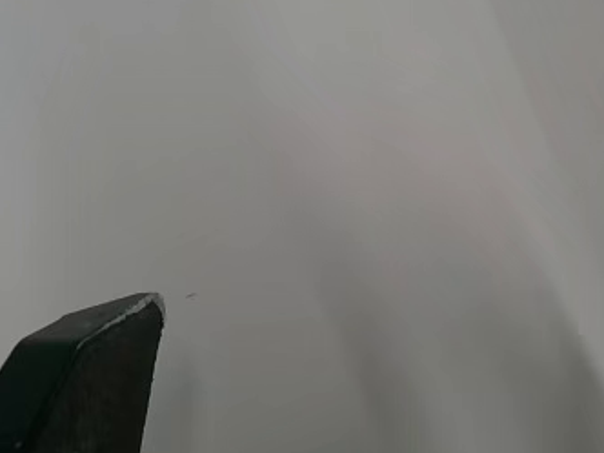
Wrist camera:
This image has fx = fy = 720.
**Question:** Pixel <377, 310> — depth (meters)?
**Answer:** 0.139 meters

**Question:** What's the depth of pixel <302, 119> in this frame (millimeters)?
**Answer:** 158 millimeters

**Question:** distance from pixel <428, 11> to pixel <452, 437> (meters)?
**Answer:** 0.093 meters

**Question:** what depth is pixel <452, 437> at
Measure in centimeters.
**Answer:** 12.8 centimeters

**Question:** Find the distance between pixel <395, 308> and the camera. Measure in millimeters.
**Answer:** 138 millimeters

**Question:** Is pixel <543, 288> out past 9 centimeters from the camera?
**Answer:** Yes

